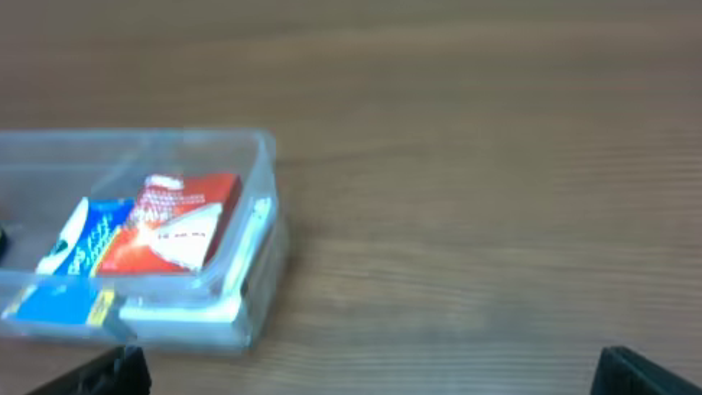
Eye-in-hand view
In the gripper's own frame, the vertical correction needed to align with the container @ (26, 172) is 2.9 inches down.
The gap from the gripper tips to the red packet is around 9.5 inches.
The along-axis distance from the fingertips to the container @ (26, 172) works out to 11.9 inches.
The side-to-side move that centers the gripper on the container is 11.6 inches to the left.
